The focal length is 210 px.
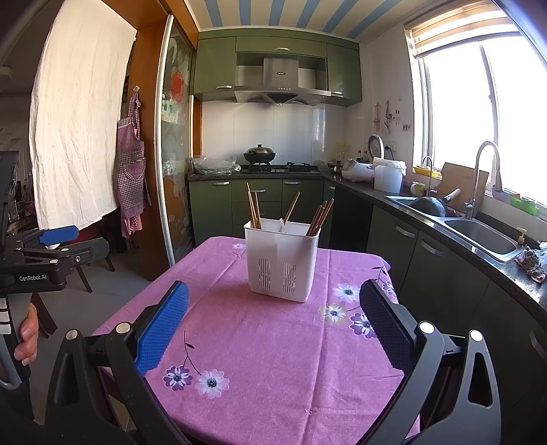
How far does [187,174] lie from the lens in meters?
1.864

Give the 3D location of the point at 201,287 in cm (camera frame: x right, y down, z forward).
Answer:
(-16.8, 14.7, 46.7)

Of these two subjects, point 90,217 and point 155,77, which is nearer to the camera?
point 90,217

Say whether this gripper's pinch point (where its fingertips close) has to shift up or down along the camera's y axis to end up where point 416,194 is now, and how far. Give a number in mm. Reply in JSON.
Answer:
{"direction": "up", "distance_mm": 250}

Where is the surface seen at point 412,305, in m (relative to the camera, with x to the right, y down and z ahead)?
(0.617, 0.348, 0.728)

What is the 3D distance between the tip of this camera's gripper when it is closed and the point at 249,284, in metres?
0.343

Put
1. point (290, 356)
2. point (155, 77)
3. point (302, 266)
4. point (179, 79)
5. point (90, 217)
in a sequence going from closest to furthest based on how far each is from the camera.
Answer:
point (290, 356), point (302, 266), point (90, 217), point (155, 77), point (179, 79)

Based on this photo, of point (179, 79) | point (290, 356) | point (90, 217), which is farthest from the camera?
point (179, 79)

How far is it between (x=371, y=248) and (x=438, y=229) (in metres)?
0.536

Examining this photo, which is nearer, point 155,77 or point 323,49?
point 155,77

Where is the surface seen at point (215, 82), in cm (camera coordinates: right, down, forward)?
(-54.7, -139.4, 165.8)

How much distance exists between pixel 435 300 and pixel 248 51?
2.396 metres

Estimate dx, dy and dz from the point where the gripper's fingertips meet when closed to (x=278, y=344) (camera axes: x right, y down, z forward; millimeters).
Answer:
(11, 166, 192)

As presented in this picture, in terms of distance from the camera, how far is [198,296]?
0.435 meters

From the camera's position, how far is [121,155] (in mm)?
1086

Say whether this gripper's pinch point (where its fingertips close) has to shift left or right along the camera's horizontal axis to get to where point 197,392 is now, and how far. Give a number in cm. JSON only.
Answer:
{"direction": "left", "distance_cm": 10.8}

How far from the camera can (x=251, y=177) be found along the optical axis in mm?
1862

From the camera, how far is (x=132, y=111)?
1064 millimetres

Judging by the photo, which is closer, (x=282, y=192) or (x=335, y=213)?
(x=335, y=213)

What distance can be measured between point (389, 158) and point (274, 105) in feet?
4.551

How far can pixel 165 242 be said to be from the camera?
1386 mm

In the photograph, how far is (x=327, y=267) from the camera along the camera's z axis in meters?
0.561

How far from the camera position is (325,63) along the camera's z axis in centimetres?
165.3

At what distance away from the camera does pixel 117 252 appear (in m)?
1.968

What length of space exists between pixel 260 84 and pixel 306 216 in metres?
1.592

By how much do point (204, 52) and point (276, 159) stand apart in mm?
1488

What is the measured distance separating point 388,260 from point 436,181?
2.340ft
